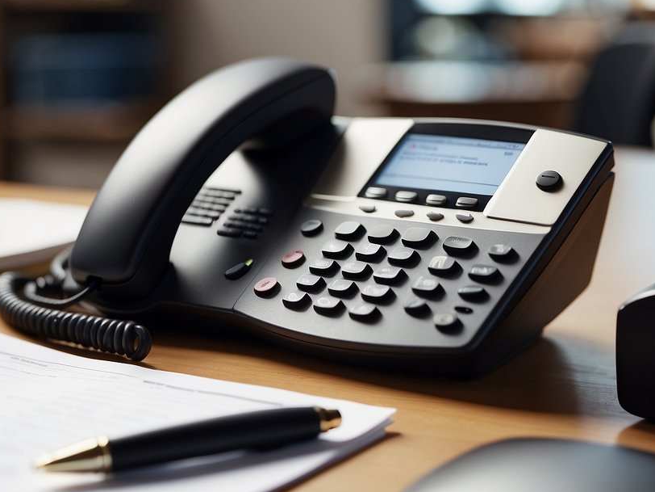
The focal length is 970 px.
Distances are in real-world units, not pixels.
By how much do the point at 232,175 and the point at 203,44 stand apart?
2.28m

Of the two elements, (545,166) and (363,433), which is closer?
(363,433)

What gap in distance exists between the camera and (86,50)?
2678 mm

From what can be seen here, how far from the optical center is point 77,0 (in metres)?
2.65

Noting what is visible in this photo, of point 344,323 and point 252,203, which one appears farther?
point 252,203

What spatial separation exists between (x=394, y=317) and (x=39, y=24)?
2656 millimetres

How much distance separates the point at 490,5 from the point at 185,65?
4.49 feet

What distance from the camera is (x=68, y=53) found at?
8.79ft

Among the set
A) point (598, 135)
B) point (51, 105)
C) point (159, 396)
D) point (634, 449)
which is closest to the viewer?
point (634, 449)

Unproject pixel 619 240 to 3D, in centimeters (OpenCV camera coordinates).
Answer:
(26, 0, 85)

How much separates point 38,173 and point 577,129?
1713mm

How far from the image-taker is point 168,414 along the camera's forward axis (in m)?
0.43

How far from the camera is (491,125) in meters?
0.59

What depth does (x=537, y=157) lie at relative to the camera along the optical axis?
554 millimetres

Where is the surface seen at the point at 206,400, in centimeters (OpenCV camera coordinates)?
(-6, 7, 45)

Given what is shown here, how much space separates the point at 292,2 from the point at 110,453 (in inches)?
100

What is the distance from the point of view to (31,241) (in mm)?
764

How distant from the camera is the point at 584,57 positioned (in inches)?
120

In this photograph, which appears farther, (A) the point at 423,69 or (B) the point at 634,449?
(A) the point at 423,69

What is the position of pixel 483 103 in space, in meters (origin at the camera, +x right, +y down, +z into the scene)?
(0.35, -0.32, 2.21)

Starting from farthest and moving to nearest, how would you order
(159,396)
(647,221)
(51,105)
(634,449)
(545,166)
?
(51,105)
(647,221)
(545,166)
(159,396)
(634,449)

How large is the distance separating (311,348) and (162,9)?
2.41 meters

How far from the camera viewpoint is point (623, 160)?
4.33ft
